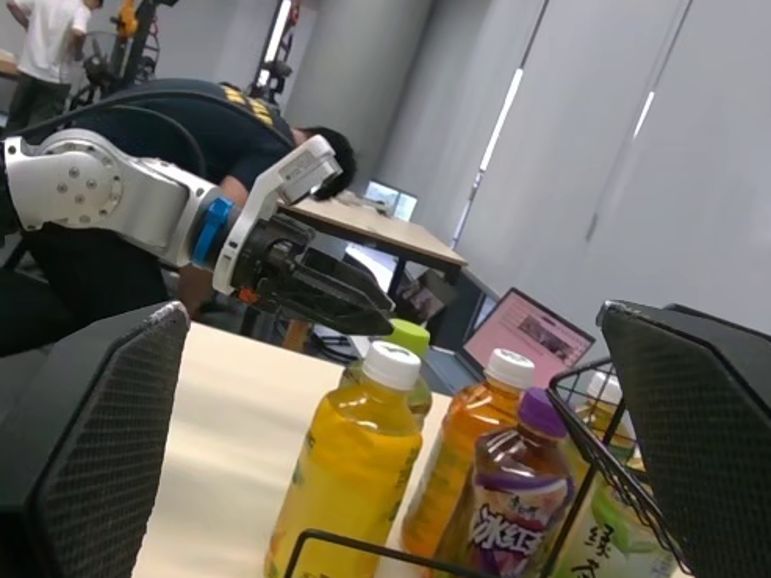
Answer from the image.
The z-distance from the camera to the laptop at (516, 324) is 1322mm.
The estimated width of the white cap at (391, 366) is 30mm.
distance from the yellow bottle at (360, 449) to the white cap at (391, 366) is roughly 46mm
